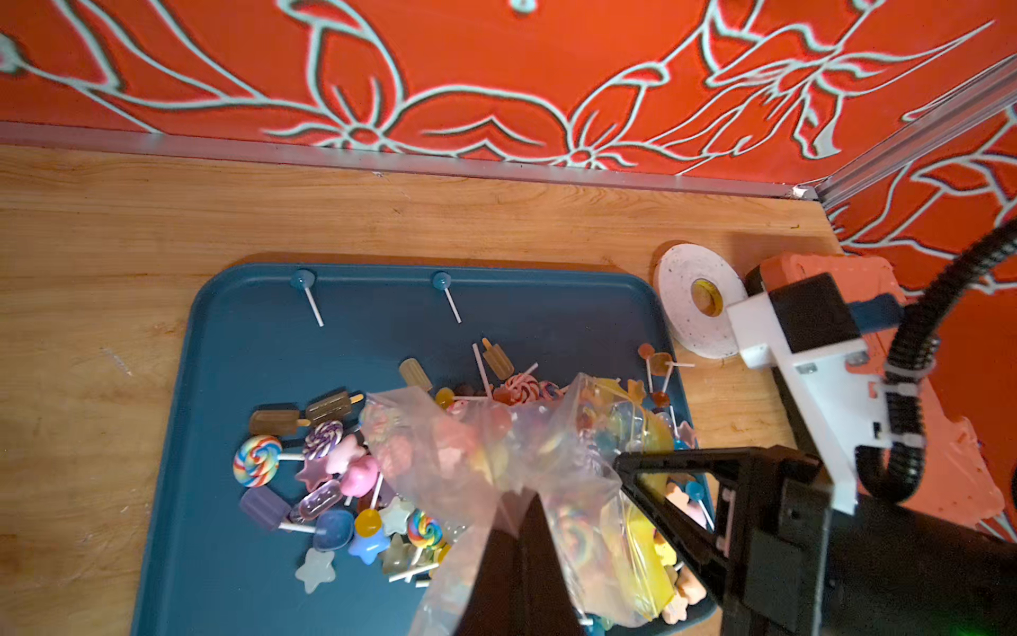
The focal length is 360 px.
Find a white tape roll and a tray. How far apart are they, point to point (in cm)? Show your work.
White tape roll: pixel (688, 308), depth ≈ 37.3 cm
Tray: pixel (247, 551), depth ≈ 20.8 cm
Difference across the image ≈ 36.3 cm
Depth difference = 37.3 − 20.8 = 16.5 cm
Straight-line distance = √(difference across the image² + depth difference²) = √(36.3² + 16.5²) = 39.9 cm
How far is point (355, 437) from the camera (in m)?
0.235
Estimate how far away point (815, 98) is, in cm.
40.2
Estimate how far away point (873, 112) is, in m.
0.440
